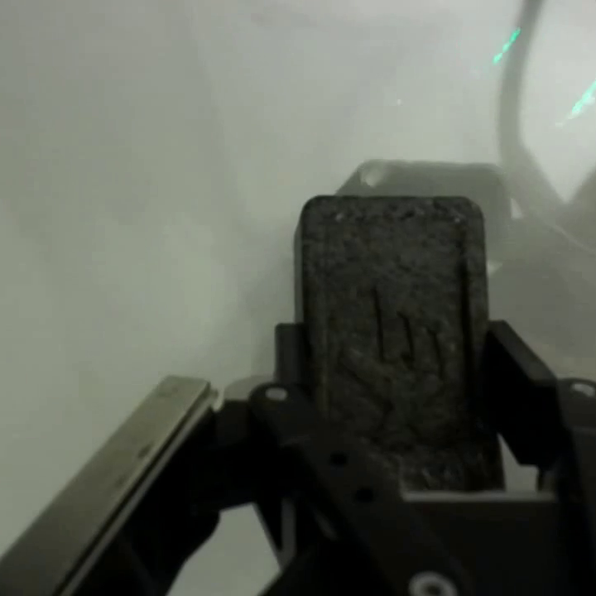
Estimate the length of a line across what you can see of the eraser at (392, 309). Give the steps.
True size: about 7.7 cm
Edge pixels: (384, 196), (406, 483)
Size in the image = sqrt((406 - 384)^2 + (483 - 196)^2) = 288 px
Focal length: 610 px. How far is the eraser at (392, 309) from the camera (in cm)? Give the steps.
Distance = focal length * true size / size in the image = 610 * 7.7 / 288 = 16.3 cm
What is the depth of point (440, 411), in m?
0.155
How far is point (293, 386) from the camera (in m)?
0.125
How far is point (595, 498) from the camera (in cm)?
8.7
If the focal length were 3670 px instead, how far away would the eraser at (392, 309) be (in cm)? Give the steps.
Distance = focal length * true size / size in the image = 3670 * 7.7 / 288 = 98.1 cm
